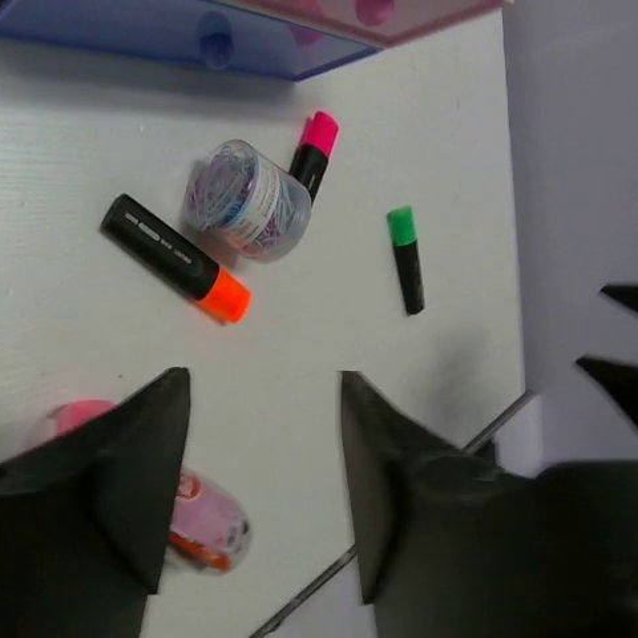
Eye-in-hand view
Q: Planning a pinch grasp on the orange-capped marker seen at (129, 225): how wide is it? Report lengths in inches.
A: 1.0 in
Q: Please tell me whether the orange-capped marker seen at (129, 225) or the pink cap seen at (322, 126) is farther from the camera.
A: the pink cap
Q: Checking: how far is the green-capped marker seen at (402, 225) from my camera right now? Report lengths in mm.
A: 493 mm
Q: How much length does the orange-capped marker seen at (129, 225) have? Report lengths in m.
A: 0.105 m
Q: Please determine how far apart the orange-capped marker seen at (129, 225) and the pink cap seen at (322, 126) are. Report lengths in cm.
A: 18.9 cm
